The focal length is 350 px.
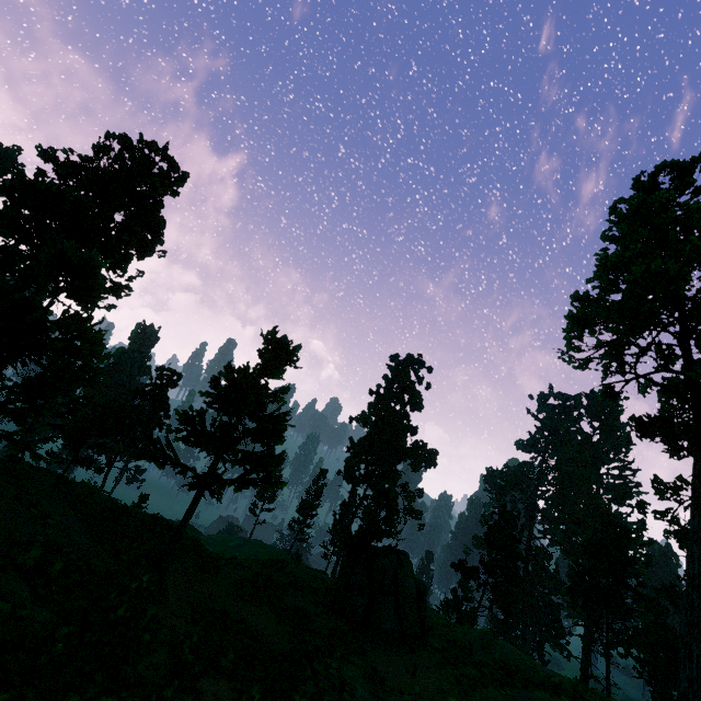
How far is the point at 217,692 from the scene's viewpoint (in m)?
9.19

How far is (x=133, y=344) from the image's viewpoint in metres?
79.8

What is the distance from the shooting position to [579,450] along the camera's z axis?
228 ft

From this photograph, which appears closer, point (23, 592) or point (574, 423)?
point (23, 592)

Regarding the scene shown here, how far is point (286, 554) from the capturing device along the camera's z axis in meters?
64.4

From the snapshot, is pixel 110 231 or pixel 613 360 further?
pixel 110 231

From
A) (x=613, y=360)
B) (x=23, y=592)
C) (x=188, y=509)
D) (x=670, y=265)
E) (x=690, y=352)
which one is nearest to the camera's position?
(x=23, y=592)

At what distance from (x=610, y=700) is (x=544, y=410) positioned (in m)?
72.0

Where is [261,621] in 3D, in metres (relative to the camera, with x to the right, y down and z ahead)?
(-3.57, 10.85, 14.03)

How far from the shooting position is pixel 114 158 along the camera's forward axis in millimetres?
26234

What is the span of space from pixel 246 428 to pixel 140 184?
22.2 meters

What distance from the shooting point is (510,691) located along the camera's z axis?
1351 cm

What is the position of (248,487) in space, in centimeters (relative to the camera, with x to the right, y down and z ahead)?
(-435, 583, 1488)

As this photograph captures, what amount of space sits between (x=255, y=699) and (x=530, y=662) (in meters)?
13.6

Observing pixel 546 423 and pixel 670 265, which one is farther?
pixel 546 423

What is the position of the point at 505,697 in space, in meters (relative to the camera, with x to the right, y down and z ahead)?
(5.89, 13.18, 13.33)

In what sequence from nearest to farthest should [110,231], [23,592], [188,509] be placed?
[23,592]
[188,509]
[110,231]

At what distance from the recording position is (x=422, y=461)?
57312 millimetres

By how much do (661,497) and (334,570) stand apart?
134 feet

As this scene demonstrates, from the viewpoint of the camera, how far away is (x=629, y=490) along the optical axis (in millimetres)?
73125

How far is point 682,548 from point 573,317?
45921 mm

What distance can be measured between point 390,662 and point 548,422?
75.0 metres

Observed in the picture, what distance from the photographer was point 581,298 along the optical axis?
19719 mm
